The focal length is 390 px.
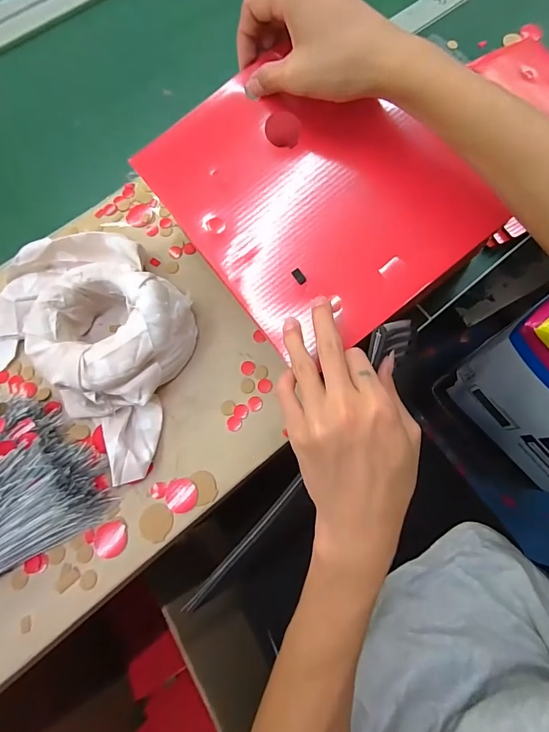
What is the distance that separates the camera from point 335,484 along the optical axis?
0.801 feet

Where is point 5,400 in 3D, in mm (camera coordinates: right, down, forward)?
(-233, 24, 381)

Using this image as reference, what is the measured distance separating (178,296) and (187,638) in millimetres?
598

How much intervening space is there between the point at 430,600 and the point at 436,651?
0.134 ft

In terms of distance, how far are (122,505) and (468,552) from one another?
0.361 meters

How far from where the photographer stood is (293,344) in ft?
0.896

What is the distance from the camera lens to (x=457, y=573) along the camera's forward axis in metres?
0.417

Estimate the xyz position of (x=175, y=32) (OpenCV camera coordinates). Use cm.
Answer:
(-16.9, -58.4, 62.5)

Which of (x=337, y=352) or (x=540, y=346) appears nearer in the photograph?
(x=337, y=352)

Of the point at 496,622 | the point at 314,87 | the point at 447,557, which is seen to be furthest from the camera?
the point at 447,557

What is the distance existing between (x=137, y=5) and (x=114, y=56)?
8.7cm

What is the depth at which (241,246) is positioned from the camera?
336mm

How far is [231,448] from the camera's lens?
1.226 feet

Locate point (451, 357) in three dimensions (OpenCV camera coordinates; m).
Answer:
(0.531, -0.035, 1.090)

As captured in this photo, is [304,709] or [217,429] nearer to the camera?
[304,709]

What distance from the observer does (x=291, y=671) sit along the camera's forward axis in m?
0.281

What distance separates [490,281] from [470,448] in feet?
1.506

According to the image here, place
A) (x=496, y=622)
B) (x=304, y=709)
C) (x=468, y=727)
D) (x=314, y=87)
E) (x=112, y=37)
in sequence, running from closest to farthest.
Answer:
(x=314, y=87) → (x=304, y=709) → (x=468, y=727) → (x=496, y=622) → (x=112, y=37)

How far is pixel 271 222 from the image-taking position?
33.3cm

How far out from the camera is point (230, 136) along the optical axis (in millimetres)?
296

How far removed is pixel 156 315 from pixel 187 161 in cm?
12.9

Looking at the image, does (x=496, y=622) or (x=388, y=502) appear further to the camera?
(x=496, y=622)

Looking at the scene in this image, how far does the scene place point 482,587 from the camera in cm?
40.4
